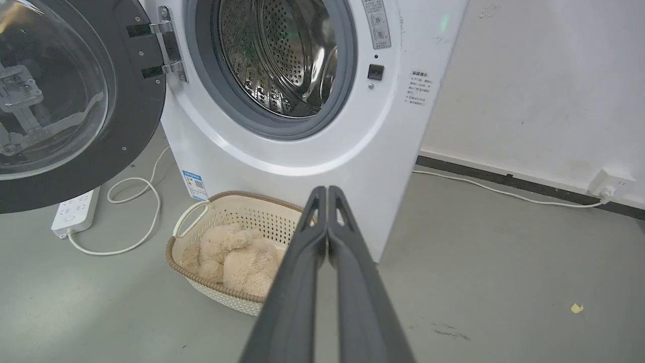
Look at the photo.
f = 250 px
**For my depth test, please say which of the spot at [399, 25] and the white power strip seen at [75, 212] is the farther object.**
white power strip seen at [75, 212]

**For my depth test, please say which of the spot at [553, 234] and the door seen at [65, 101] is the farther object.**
spot at [553, 234]

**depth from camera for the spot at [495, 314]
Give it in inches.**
22.5

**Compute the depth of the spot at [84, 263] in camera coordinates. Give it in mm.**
627

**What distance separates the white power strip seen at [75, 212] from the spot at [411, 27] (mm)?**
1001

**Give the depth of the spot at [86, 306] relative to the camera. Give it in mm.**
545

